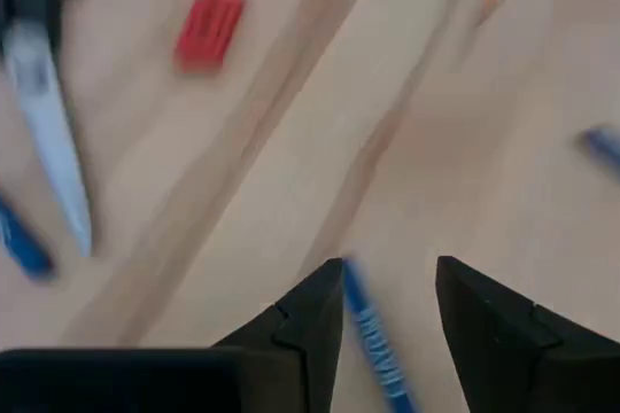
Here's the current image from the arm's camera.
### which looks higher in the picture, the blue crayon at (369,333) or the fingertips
In the picture, the fingertips appear higher than the blue crayon at (369,333).

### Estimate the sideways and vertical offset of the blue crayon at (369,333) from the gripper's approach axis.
It's 0.005 m left and 0.035 m down in the gripper's frame.

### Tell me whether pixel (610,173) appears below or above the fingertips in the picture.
Pixel (610,173) appears above the fingertips in the picture.

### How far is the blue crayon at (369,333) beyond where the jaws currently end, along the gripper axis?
Still 0.015 m.

